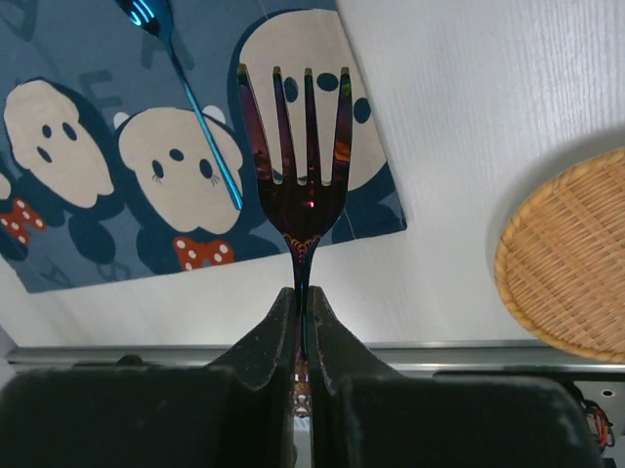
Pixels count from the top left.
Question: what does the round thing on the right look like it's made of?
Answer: it looks like woven wicker, bamboo or a similar material.

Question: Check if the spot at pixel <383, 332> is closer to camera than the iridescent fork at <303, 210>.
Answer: No

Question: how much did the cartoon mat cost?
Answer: i can't tell what the mat cost from a photo.

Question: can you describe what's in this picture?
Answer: a dark gripper holds a shiny fork above a white surface, with a smaller blue fork lying on a blue cartoon-print mat and a round woven mat off to the right.

